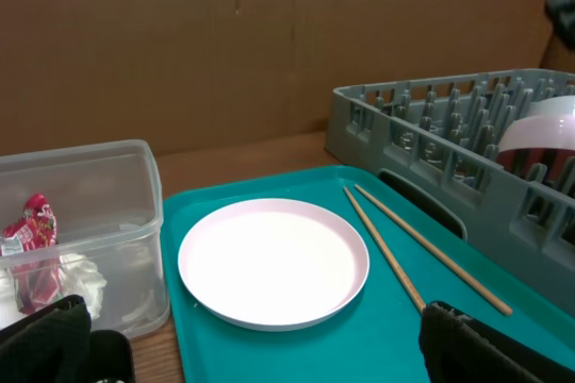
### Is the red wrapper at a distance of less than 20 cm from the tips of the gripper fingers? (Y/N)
N

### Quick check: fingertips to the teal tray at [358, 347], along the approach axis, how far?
12.2 cm ahead.

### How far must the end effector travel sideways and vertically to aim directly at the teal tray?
8.2 cm right and 16.0 cm down in the end effector's frame.

